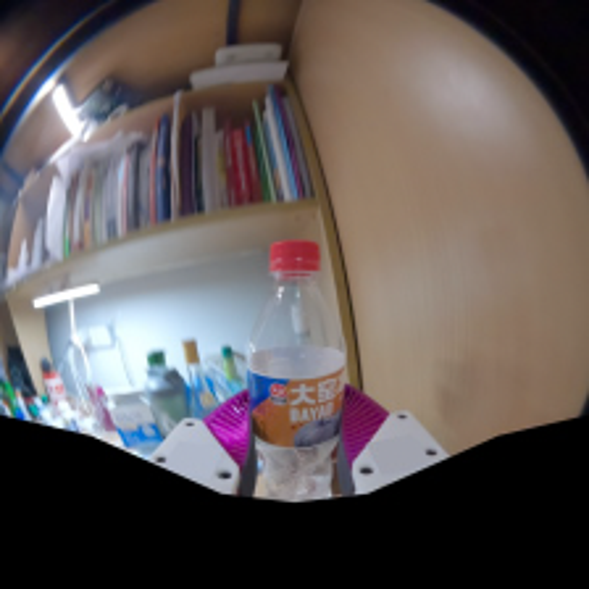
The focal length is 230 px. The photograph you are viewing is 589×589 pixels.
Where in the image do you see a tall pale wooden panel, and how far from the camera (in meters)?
[448,211], 0.140 meters

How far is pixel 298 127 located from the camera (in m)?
0.356

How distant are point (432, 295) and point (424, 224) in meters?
0.063

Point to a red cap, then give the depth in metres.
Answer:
(295, 259), 0.103 metres

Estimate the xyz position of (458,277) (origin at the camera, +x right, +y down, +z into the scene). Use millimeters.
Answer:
(126, -12, 144)

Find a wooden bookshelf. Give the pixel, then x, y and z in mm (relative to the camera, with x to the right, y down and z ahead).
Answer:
[159,243], at (-251, -92, 361)

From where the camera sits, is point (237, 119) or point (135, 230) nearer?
point (135, 230)

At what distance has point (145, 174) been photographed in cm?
35.3

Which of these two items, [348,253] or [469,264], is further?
[348,253]

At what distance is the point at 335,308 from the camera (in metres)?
0.364

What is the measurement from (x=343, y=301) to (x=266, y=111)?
0.416 meters

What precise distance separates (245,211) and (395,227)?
231mm

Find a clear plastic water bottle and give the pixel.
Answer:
[295, 369]

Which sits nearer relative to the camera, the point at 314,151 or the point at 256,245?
the point at 314,151

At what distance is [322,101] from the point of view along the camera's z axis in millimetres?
286

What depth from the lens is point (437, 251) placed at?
163 mm

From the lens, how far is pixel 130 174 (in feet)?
1.129

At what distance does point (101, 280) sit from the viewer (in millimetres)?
463

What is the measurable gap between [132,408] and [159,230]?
17.09 inches

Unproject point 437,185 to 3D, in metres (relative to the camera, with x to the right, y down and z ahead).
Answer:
(0.114, -0.086, 0.142)

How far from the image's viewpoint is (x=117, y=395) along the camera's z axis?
387mm
